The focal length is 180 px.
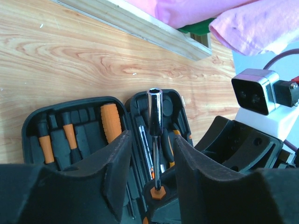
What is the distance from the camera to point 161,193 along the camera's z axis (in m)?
0.163

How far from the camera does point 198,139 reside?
1.552 feet

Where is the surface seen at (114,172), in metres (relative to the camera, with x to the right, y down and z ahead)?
(-0.014, 0.022, 0.067)

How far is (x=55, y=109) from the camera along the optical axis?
0.218m

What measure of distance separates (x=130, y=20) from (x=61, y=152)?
0.244 m

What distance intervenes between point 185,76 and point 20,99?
0.361m

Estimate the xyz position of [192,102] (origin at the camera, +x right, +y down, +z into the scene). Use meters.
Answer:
(0.104, -0.031, 0.479)

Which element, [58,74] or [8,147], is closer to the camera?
[8,147]

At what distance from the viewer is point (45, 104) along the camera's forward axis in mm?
240

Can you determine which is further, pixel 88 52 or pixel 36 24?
pixel 88 52

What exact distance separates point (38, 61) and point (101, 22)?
0.135 meters

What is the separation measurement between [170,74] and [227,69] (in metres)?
0.334

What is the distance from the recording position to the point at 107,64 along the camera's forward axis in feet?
1.034

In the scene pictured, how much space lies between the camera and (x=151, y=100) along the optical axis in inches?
4.54

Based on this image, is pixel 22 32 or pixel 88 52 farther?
pixel 88 52

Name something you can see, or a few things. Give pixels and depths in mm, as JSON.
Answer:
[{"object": "thicker orange handle", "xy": [111, 122], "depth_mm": 266}]

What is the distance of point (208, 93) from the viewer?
54.3 cm

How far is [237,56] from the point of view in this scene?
746mm
